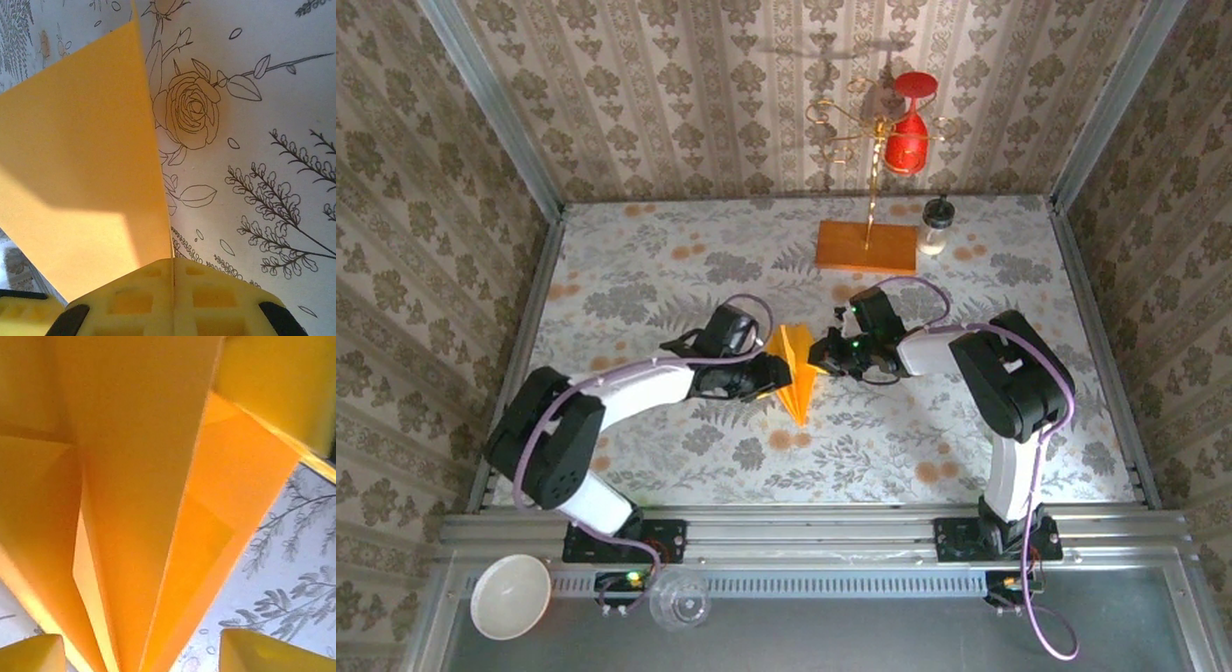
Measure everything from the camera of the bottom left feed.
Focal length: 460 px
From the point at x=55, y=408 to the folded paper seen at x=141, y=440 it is 2.7 cm.
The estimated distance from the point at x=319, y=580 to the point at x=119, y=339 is 18.8 cm.
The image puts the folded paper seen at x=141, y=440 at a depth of 9.2 cm.
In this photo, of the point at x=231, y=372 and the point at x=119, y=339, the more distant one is the point at x=231, y=372.
